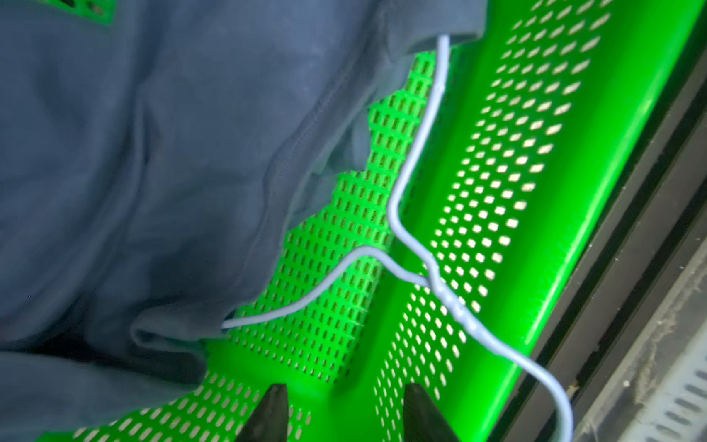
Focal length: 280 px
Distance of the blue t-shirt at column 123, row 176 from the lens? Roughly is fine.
Depth: 13 cm.
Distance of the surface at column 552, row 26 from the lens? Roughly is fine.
Depth: 12 cm.
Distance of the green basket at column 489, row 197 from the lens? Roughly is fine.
Depth: 13 cm.
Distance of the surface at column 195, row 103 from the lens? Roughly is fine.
Depth: 13 cm.
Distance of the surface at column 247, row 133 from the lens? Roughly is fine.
Depth: 13 cm.
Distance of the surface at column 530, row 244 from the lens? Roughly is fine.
Depth: 11 cm.
